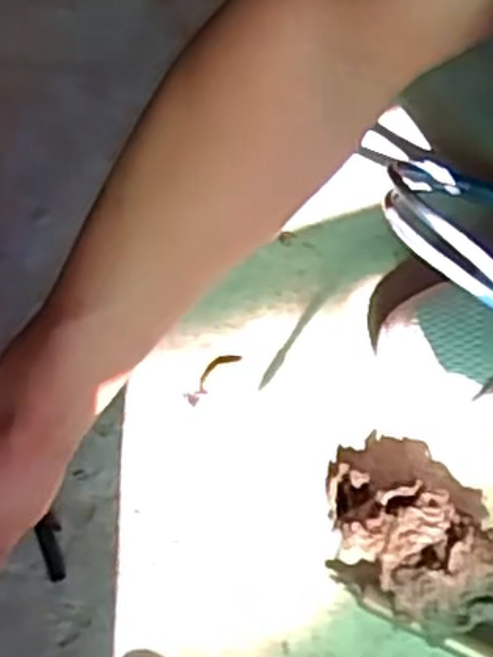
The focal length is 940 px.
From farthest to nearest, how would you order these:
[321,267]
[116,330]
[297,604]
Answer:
1. [321,267]
2. [297,604]
3. [116,330]

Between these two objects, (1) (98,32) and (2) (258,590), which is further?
(1) (98,32)

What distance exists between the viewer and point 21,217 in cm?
70.3

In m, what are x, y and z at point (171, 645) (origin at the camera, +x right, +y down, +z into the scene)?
(-0.043, 0.182, 0.609)

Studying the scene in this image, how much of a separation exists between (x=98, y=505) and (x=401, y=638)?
0.203 m

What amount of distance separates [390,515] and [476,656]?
9.3cm

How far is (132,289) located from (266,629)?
0.911ft

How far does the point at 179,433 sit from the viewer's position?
25.78 inches

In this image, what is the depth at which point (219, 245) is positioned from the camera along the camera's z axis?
0.415m

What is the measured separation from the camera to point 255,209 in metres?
0.407

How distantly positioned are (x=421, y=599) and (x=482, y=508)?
0.095 m

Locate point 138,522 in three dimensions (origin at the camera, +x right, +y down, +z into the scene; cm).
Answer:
(-6.7, 11.8, 63.4)

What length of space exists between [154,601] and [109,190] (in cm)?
29.6

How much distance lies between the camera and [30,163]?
2.362 ft

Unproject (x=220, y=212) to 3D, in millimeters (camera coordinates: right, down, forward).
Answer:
(-11, -51, 404)

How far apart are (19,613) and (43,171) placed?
1.001ft

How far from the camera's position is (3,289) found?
2.243ft

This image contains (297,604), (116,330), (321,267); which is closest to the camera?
(116,330)

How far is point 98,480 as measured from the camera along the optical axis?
2.102ft

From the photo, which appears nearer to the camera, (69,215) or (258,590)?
(258,590)

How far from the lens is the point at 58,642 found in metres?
0.608

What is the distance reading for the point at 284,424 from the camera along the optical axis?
0.662 metres
